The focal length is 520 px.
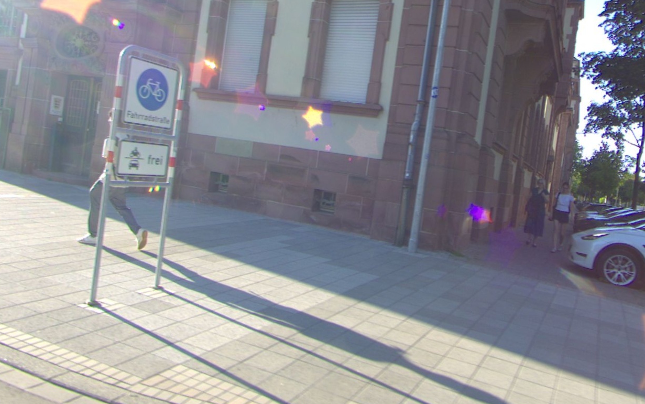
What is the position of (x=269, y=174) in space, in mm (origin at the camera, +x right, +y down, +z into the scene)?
(-1086, -558, 10932)

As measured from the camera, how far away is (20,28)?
14.6 m

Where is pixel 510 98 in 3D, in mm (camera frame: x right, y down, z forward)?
(5489, -2902, 14506)

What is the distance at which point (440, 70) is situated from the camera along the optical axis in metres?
8.56

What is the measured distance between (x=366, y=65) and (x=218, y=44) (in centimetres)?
357

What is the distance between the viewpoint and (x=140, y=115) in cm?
487

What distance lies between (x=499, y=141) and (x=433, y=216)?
6.62 metres

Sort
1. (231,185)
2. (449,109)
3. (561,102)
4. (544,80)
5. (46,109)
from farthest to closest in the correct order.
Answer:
(561,102) → (544,80) → (46,109) → (231,185) → (449,109)

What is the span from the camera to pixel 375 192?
9851 millimetres

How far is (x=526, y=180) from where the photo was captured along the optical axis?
21.8 metres

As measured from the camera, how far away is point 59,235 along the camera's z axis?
726 cm

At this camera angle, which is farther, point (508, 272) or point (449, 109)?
point (449, 109)

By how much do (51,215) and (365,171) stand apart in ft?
17.4

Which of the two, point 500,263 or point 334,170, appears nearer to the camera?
point 500,263

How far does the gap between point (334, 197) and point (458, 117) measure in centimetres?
303

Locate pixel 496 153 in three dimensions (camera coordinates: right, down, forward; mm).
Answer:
(4745, -1251, 13635)

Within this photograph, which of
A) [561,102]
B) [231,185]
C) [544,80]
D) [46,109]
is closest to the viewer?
[231,185]

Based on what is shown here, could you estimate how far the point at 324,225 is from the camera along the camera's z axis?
10368 mm

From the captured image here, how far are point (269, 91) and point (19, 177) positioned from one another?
621 centimetres

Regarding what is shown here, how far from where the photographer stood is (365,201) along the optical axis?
9932 mm

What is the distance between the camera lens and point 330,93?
34.8 ft

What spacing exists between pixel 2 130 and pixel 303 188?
331 inches

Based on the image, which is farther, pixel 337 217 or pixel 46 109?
pixel 46 109
